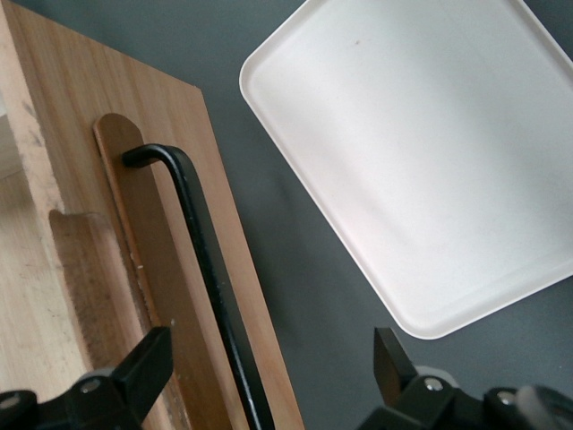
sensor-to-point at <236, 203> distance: 44.4 cm
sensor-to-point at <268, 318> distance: 24.9 cm
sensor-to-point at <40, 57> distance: 13.5 cm
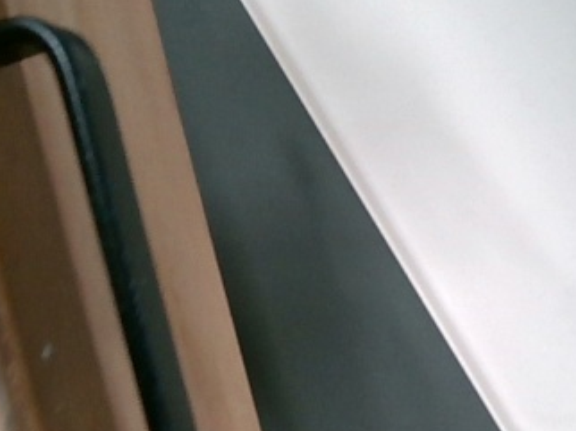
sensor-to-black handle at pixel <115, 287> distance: 17.0 cm
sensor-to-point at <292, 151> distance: 44.5 cm
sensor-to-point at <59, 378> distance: 18.1 cm
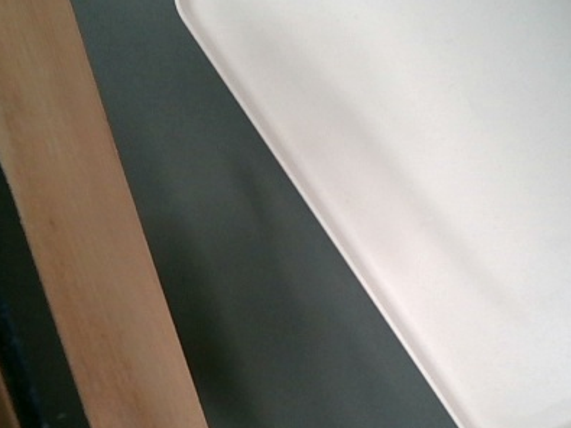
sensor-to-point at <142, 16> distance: 38.9 cm
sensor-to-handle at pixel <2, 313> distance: 9.9 cm
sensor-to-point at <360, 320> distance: 36.0 cm
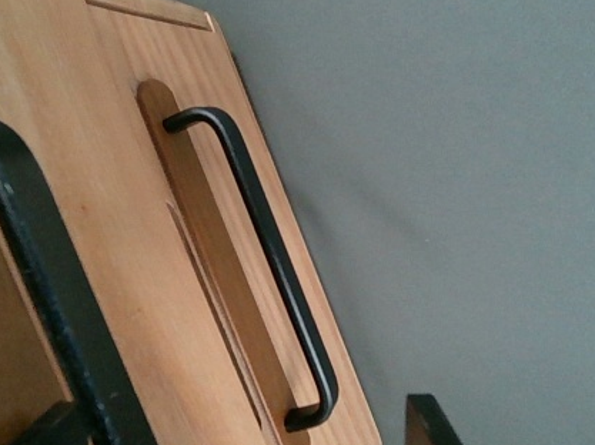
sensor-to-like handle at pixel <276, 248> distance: 25.6 cm
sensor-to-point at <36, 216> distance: 12.0 cm
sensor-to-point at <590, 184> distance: 33.7 cm
